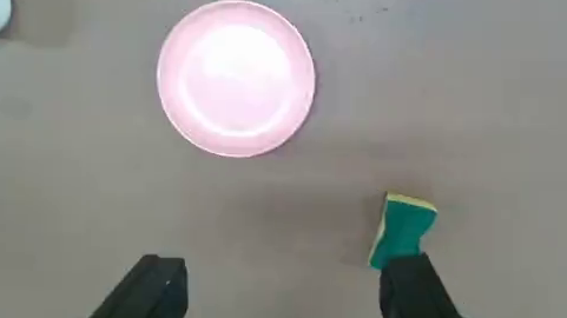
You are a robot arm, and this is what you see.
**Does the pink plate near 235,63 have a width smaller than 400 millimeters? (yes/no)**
Yes.

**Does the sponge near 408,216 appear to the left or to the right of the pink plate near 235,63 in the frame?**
right

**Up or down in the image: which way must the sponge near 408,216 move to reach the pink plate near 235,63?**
up

